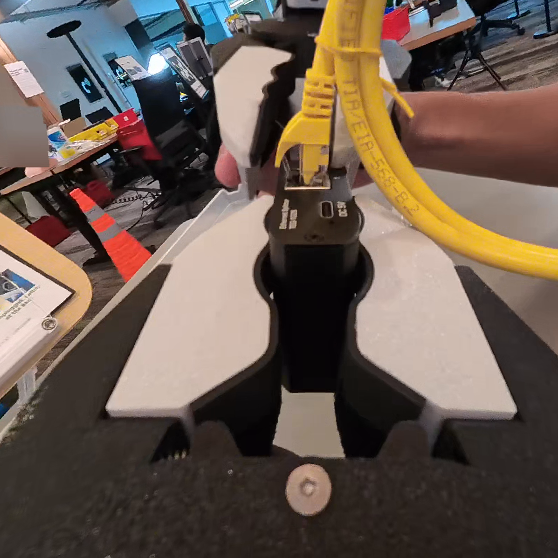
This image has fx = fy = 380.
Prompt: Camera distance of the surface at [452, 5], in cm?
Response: 159.2 cm

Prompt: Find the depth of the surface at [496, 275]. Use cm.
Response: 35.3 cm

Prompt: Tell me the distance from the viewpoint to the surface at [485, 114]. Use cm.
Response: 27.4 cm

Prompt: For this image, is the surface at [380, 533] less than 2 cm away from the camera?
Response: no

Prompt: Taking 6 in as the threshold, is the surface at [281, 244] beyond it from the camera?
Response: no

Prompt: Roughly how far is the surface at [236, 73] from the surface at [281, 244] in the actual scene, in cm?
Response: 9.8 cm

